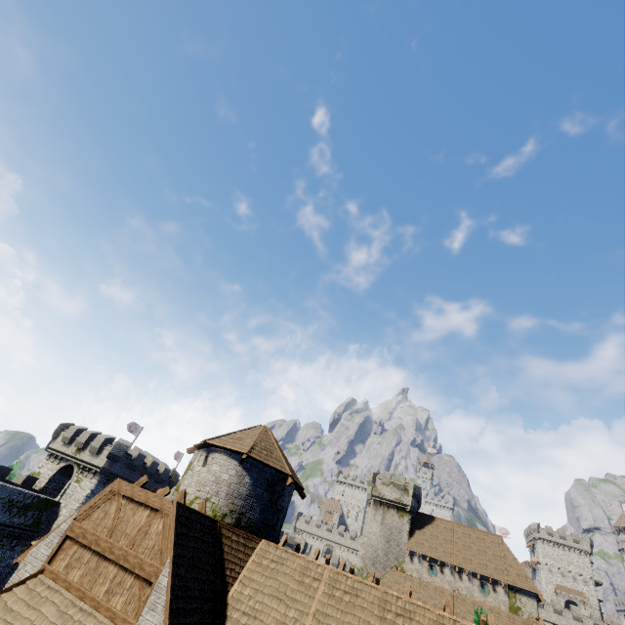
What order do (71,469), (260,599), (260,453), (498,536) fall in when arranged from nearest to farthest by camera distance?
1. (260,599)
2. (260,453)
3. (71,469)
4. (498,536)

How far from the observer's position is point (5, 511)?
27.6 m

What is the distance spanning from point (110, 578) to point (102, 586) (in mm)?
291

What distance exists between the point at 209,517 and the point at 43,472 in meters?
35.9

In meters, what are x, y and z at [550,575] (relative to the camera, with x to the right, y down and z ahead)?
(54.07, 59.85, 71.06)

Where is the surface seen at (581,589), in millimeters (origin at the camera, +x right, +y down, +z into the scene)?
(58920, 60631, 68438)

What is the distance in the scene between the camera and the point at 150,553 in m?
9.88

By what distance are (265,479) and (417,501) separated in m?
45.8

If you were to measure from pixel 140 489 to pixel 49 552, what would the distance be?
3.30 m

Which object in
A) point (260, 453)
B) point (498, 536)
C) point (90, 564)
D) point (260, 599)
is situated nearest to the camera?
point (90, 564)

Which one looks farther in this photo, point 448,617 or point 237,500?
point 237,500

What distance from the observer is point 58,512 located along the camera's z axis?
102ft

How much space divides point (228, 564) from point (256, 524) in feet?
6.46

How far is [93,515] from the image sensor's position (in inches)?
443

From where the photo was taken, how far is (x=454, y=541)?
43.6 meters

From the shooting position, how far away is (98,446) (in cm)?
3409

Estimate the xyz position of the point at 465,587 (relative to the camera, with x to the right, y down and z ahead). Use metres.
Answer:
(19.20, 34.53, 39.25)

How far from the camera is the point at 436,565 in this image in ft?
136

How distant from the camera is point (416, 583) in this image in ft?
129

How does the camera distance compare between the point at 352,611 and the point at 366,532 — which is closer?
the point at 352,611

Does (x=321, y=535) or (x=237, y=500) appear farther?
(x=321, y=535)

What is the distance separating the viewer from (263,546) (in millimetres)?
12953

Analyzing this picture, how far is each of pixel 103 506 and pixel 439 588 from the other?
45.2 metres
